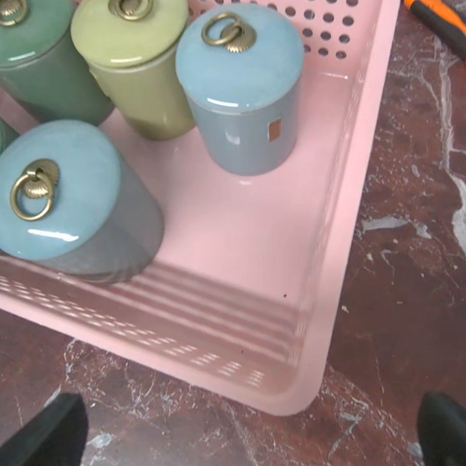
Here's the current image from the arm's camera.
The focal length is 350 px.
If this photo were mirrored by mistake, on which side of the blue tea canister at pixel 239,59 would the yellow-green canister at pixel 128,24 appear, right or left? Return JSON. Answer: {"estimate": "right"}
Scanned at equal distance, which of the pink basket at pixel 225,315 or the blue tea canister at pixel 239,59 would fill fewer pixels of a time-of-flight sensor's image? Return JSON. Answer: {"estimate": "the blue tea canister"}
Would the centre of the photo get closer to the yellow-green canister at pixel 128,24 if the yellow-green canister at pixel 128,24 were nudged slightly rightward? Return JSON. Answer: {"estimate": "yes"}
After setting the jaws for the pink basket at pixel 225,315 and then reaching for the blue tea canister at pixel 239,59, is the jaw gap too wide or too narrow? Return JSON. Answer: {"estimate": "too wide"}
